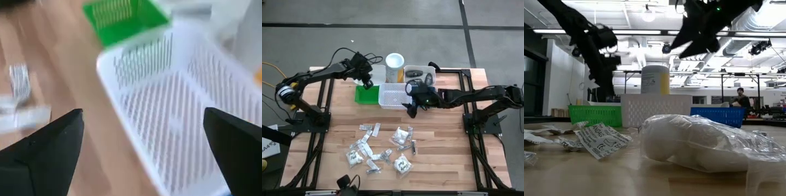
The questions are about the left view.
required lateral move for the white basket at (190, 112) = right
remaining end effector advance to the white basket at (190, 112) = 180 mm
